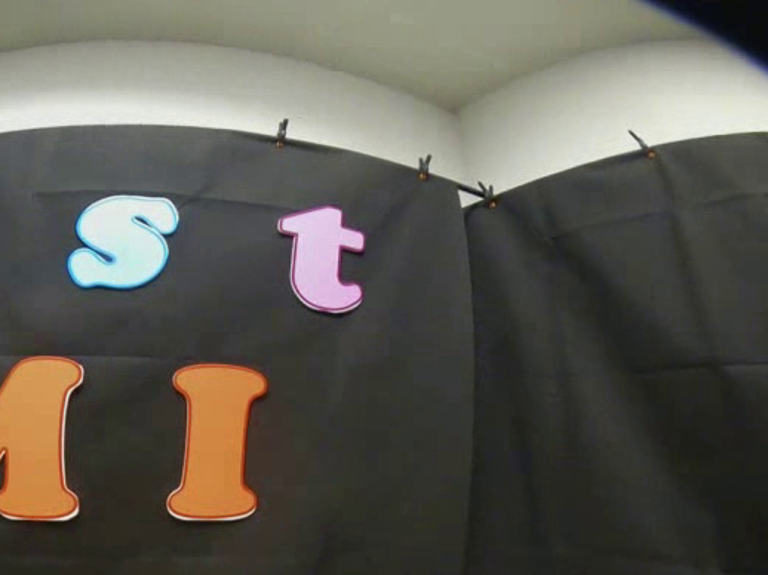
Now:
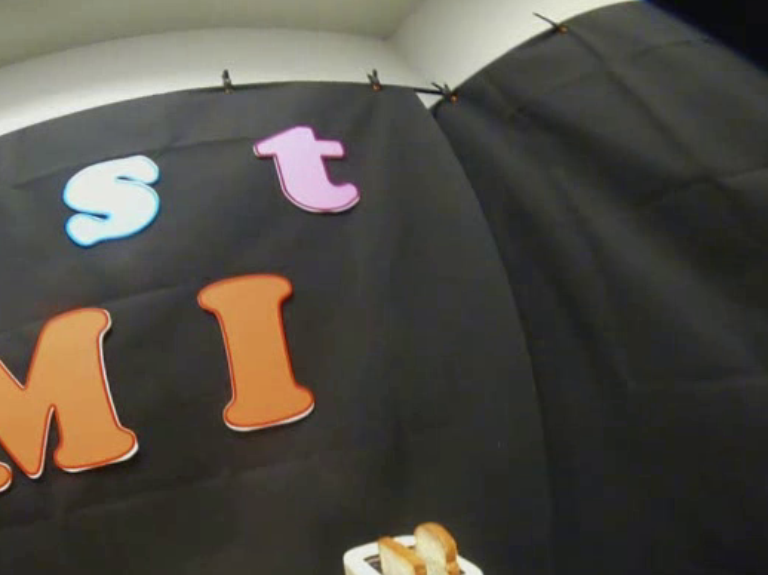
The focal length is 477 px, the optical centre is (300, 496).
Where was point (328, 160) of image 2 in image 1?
[345, 253]
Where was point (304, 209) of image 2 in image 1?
[304, 304]
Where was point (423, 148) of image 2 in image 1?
[441, 258]
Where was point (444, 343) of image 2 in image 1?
[394, 467]
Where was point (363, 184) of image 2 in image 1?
[370, 287]
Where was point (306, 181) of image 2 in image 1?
[315, 272]
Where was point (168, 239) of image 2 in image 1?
[163, 303]
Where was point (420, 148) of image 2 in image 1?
[438, 257]
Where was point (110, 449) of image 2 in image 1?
[50, 507]
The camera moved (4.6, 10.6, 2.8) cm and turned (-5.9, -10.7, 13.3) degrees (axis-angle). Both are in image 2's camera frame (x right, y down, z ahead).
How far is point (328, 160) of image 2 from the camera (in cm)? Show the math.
Match in image 1: (345, 253)
Lens distortion: too large to triangulate
Estimated depth ≈ 69.4 cm
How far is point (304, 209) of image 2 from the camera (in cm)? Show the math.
Match in image 1: (304, 304)
Lens distortion: too large to triangulate
Estimated depth ≈ 70.8 cm
